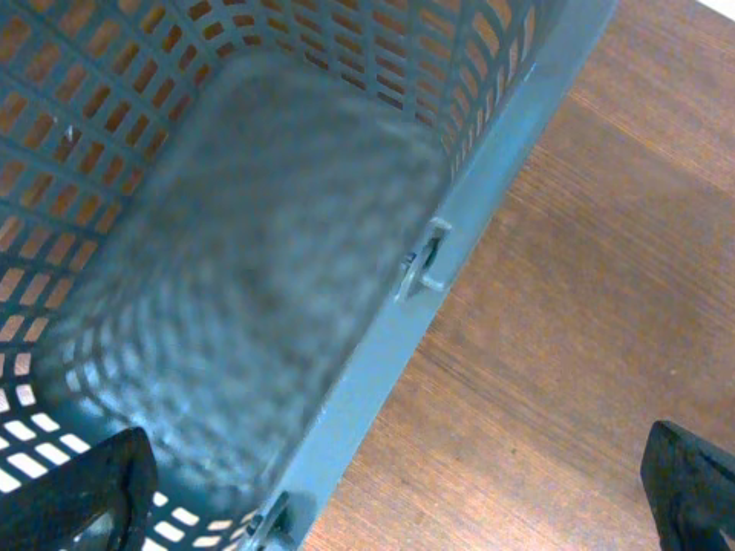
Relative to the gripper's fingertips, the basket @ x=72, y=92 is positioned 9 in left, 1 in up and 11 in forward.
